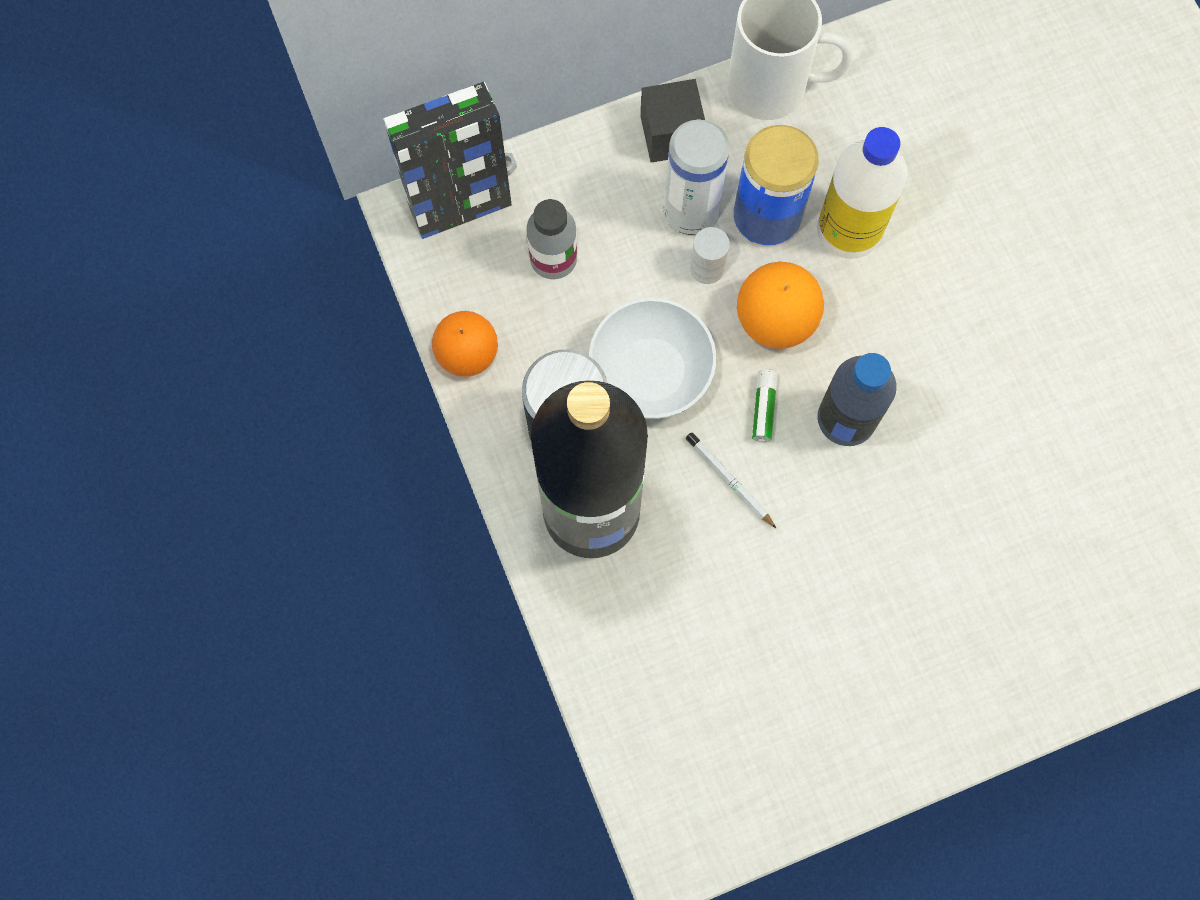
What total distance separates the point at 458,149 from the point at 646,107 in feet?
0.691

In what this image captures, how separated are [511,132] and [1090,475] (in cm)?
109.8

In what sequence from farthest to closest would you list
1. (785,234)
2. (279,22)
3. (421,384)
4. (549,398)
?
(421,384)
(279,22)
(785,234)
(549,398)

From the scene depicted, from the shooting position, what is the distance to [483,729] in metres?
1.870

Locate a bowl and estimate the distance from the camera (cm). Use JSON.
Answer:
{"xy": [656, 355], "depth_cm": 133.3}

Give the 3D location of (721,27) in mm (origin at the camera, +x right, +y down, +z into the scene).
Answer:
(175, -609, 2055)

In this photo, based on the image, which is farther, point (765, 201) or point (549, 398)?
point (765, 201)

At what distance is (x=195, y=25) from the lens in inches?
85.51

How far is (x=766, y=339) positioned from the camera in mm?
1295

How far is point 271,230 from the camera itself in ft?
6.806

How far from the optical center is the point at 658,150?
137.3 centimetres

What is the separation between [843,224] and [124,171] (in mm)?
1237

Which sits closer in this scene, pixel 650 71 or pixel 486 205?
pixel 486 205

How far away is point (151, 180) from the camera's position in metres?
2.098

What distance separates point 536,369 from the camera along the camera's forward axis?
121.7 cm

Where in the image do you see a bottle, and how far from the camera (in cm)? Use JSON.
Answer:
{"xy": [857, 399], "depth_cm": 121.4}

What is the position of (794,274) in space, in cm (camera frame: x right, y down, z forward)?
(17.5, -15.8, 128.4)

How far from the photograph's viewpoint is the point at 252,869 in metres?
1.820

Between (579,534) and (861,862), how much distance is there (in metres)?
0.850
